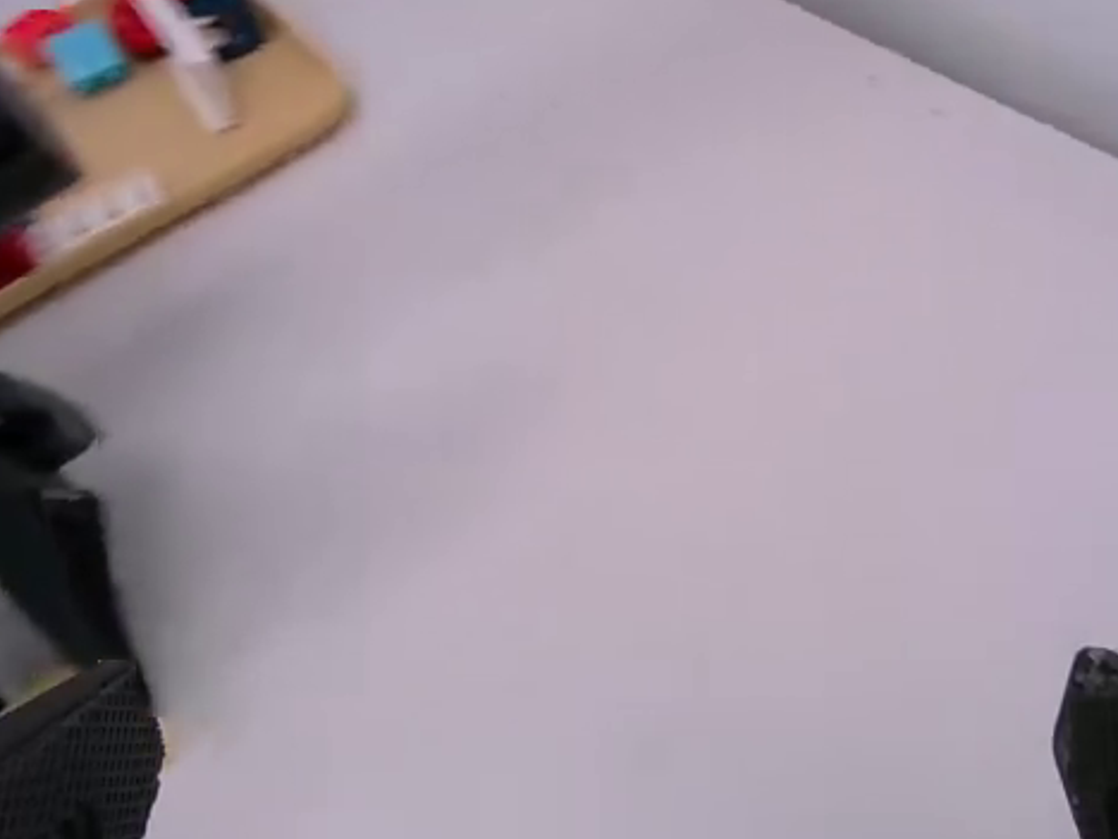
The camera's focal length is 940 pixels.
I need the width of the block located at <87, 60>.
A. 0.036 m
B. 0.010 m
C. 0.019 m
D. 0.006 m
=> A
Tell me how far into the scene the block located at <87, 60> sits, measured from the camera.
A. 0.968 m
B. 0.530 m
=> B
